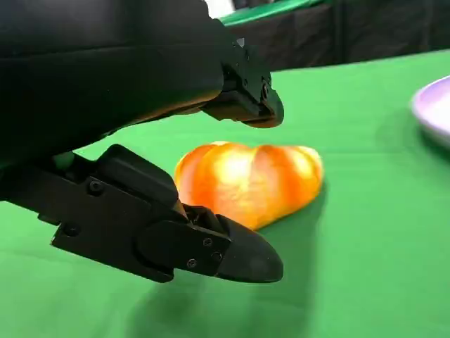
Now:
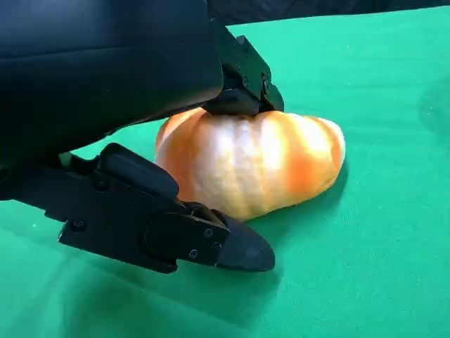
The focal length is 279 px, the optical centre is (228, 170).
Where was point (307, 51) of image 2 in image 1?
[283, 98]
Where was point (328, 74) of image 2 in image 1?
[302, 116]
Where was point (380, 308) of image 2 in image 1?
[360, 279]
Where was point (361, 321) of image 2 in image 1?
[347, 290]
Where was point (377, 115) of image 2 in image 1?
[345, 145]
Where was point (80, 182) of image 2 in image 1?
on the gripper
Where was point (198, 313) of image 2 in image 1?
[224, 301]
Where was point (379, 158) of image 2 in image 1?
[349, 177]
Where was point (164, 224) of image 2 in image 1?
moved
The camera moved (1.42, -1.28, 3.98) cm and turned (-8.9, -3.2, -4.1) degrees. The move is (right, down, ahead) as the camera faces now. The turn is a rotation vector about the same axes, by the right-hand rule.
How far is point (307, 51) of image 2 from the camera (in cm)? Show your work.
In image 1: (283, 98)
Lens distortion: small
With the camera's turn undone = (283, 98) rotated by (8.9, 3.2, 4.1) degrees = (310, 53)
Disparity in x = 310 - 307 = 3 px, too small to triangulate
Estimated depth: about 33.3 cm
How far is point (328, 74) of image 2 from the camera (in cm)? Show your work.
In image 1: (302, 116)
Lens distortion: small
With the camera's turn undone = (302, 116) rotated by (8.9, 3.2, 4.1) degrees = (328, 74)
Disparity in x = 328 - 328 = 0 px, too small to triangulate
Estimated depth: about 27.1 cm
